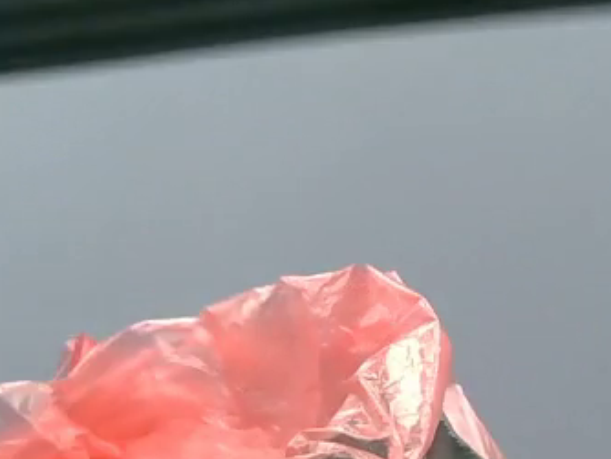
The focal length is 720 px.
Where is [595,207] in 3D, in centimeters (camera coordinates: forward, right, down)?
(60.2, 25.1, -2.0)

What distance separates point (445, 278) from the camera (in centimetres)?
63.5

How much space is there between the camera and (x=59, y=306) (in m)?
0.783

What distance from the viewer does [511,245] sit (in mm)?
621

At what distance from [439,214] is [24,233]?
462 millimetres

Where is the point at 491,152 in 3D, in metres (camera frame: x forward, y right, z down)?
(0.656, 0.171, -0.071)

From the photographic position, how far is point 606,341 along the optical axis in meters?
0.562

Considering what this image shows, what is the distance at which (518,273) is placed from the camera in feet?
2.004

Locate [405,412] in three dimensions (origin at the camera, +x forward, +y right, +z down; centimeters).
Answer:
(11.5, 1.6, 3.0)

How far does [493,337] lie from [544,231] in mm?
104

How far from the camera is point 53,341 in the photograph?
2.541 ft

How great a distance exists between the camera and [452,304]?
2.050 ft

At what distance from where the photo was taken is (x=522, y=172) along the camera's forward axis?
63.8 centimetres

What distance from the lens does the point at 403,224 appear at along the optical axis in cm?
66.7
